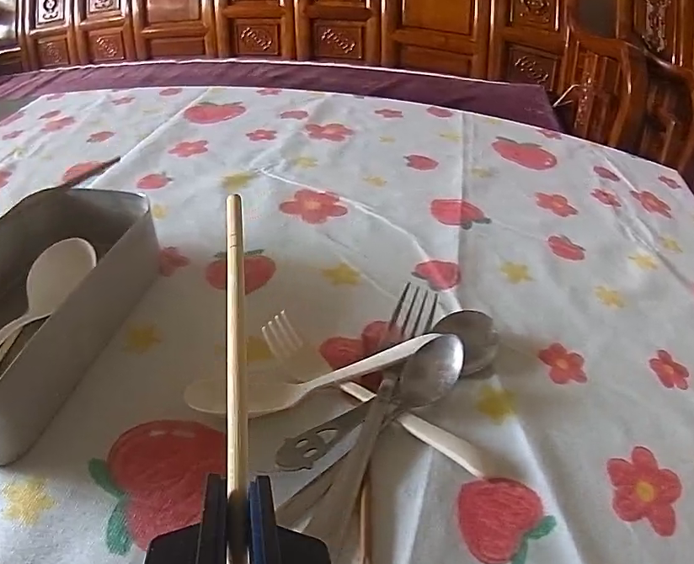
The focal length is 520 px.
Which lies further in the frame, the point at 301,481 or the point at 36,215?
the point at 36,215

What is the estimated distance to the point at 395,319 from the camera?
0.337 metres

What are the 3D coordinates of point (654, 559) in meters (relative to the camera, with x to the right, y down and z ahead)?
(0.174, 0.133, 0.212)

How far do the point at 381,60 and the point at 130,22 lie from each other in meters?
0.738

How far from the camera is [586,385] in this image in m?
0.304

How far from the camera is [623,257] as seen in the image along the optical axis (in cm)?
42.5

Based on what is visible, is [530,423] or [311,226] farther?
[311,226]

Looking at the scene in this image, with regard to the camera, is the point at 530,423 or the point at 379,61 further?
the point at 379,61

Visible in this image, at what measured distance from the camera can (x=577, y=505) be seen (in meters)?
0.237

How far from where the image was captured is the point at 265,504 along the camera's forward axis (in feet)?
0.328

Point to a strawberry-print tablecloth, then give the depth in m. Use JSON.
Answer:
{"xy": [536, 236], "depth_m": 0.434}

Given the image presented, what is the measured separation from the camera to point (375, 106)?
65.8cm

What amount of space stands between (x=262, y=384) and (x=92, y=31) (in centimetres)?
152.4

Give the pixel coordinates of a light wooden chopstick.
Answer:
[234, 345]

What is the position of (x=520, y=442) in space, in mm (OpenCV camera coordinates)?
(99, 84, 267)

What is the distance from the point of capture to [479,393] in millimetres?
293

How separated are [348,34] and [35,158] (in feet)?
3.023

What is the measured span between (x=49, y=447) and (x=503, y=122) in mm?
637

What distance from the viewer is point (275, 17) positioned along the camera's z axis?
4.073 feet
